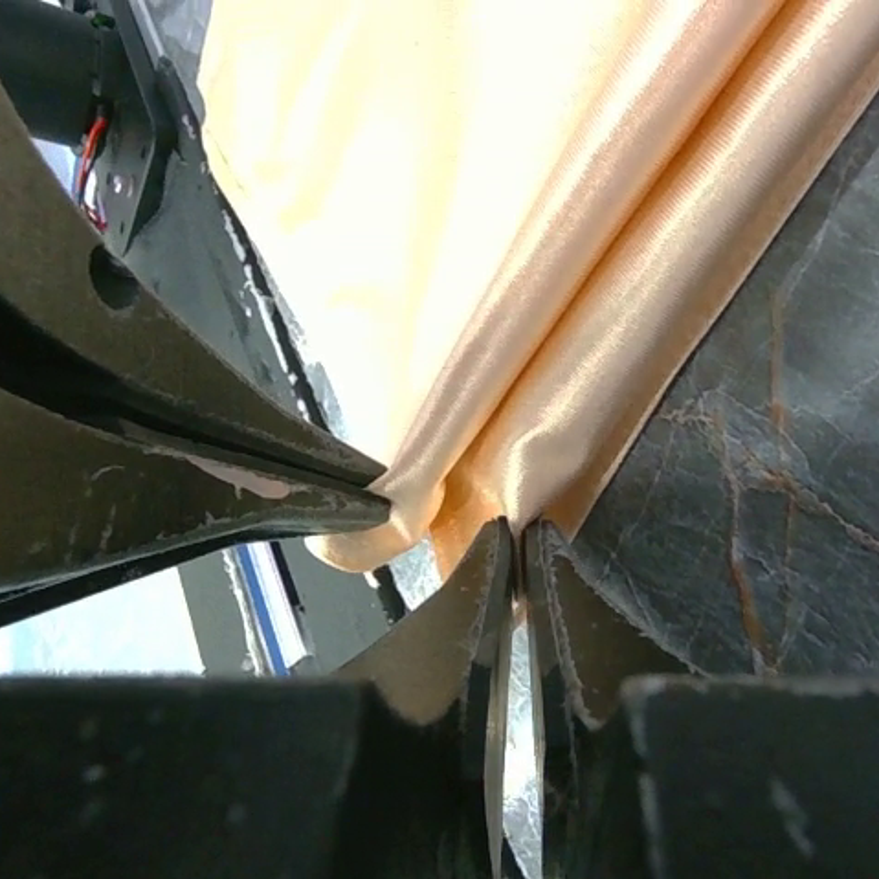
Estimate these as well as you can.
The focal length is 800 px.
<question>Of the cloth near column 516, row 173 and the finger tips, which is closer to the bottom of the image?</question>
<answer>the finger tips</answer>
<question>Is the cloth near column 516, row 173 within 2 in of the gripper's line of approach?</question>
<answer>yes</answer>
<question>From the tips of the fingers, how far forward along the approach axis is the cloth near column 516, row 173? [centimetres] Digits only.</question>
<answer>6.6</answer>
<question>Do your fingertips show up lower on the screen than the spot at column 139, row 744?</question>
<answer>no</answer>
